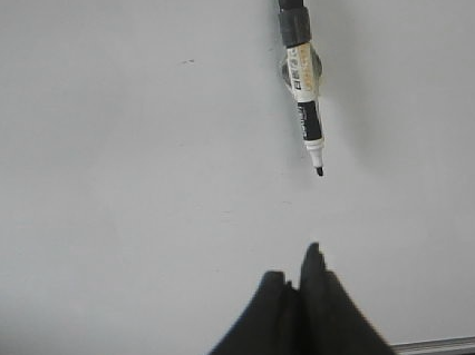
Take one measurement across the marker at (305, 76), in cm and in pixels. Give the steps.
Physical size: about 2.5 cm
Opposite edges: (284, 78), (318, 76)
Size in pixels = sqrt((318 - 284)^2 + (78 - 76)^2) = 34 px
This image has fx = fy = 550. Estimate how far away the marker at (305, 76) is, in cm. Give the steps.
Distance from the camera = focal length * physical size / size in pixels = 550 * 2.5 / 34 = 40.4 cm
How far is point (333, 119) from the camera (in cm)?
41.3
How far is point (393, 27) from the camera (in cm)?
38.9
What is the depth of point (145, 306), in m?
0.465
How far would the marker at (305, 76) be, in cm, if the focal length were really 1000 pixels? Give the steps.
Distance from the camera = focal length * physical size / size in pixels = 1000 * 2.5 / 34 = 73.5 cm
